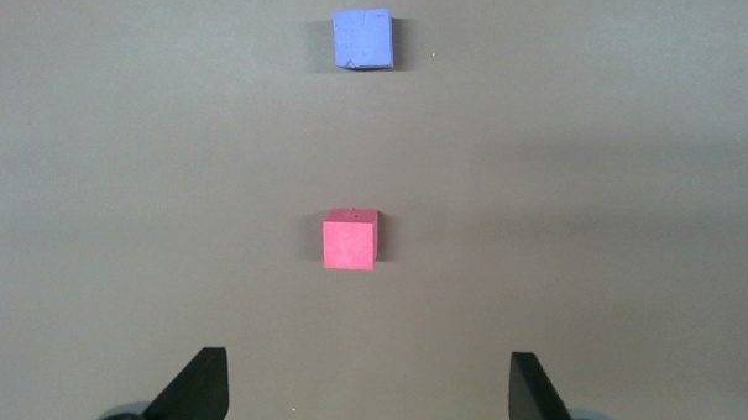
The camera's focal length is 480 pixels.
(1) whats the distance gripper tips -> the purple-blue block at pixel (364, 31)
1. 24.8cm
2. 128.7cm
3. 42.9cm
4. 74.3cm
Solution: 3
